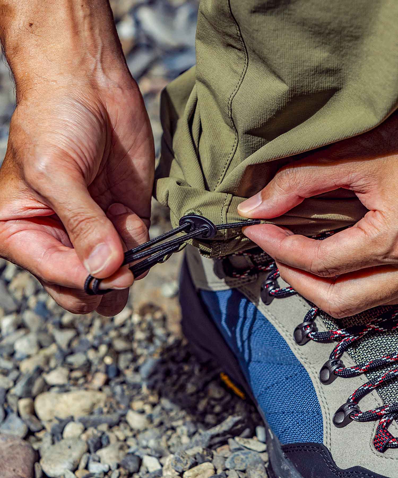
Straight-line distance, the gray pebble seen at column 242, row 460 to the rock seen at column 68, row 403: 13 cm.
Physically, the gray pebble seen at column 242, row 460 is about 2 cm in length.
The actual length of the rock seen at column 68, row 403 is close to 5 cm.
